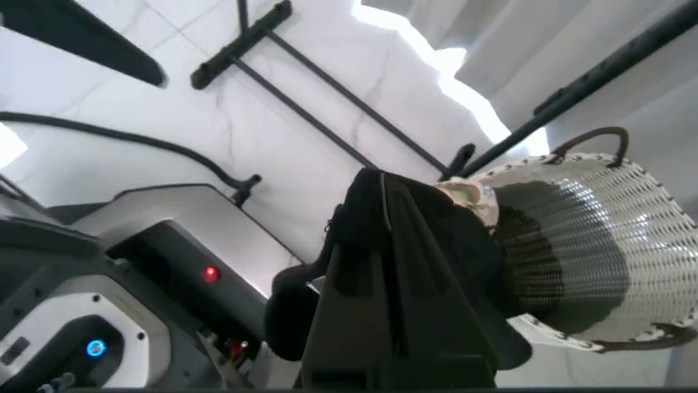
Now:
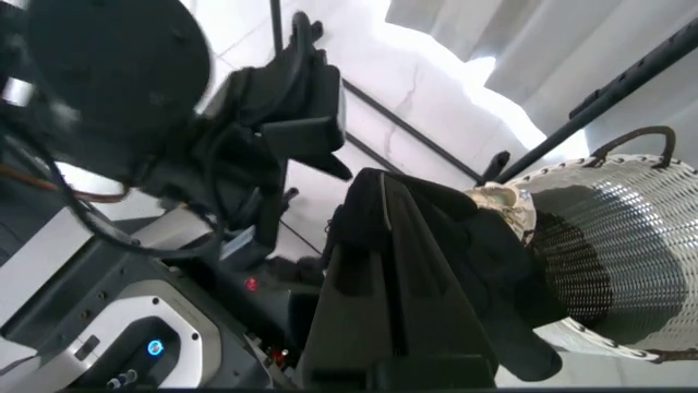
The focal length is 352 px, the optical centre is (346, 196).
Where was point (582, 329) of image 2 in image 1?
[536, 322]
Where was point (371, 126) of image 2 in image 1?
[339, 112]
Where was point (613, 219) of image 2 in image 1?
[568, 214]
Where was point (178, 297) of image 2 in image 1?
[122, 293]
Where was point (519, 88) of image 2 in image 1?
[488, 82]
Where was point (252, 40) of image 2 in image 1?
[215, 16]
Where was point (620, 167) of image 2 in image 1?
[577, 165]
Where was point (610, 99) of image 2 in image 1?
[573, 98]
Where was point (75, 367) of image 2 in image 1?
[1, 372]
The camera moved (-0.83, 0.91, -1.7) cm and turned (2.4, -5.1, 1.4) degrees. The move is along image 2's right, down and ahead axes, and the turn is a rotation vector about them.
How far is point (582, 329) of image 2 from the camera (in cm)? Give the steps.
Same point in image 1: (536, 322)
Lens distortion: small
With the camera's turn undone = (536, 322) rotated by (-2.4, 5.1, -1.4) degrees = (586, 341)
Parallax in y = 341 - 329 = 12 px
Pixels from centre = 341 - 196 = 145 px
Depth = (focal length * move down - pixels from centre * move ahead) / parallax = (352 * 0.91 - 145 * (-1.7)) / 12 = (320.32 - (-246.5)) / 12 = 566.82 / 12 = 47.2 cm
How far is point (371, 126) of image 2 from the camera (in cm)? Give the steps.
Same point in image 1: (339, 112)
Lens distortion: small
With the camera's turn undone = (339, 112) rotated by (-2.4, 5.1, -1.4) degrees = (368, 127)
Parallax in x = 368 - 371 = -3 px, too small to triangulate
Estimated depth ≈ 108.3 cm
